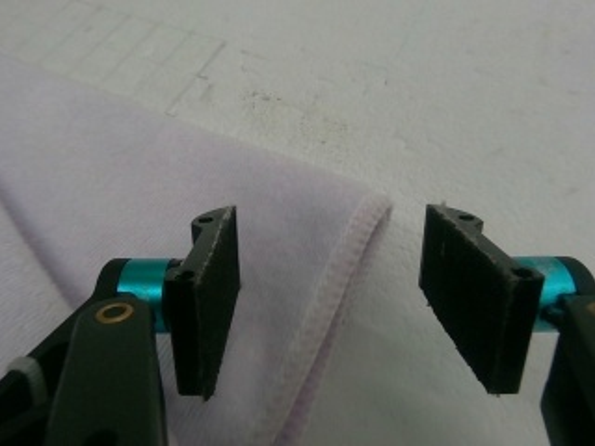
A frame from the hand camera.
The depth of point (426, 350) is 11.5 cm.
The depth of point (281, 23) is 18.9 cm.
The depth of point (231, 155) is 13.9 cm.
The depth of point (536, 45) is 17.2 cm.
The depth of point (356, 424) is 10.7 cm.
